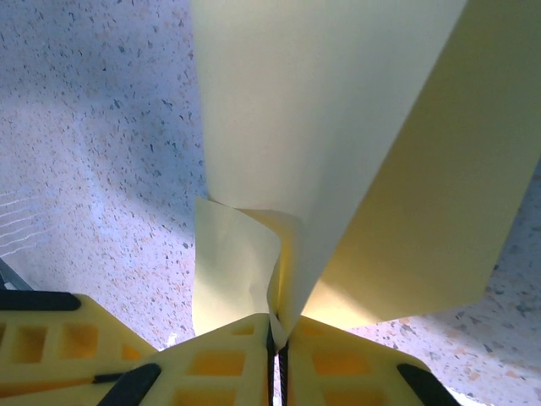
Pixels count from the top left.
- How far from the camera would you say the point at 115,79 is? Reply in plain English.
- Roughly 15 cm.
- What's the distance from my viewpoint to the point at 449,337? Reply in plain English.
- Its depth is about 9 cm.
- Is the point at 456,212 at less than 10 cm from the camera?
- Yes.
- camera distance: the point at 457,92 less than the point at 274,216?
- Yes.
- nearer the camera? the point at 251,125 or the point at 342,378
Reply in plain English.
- The point at 342,378 is nearer the lens.
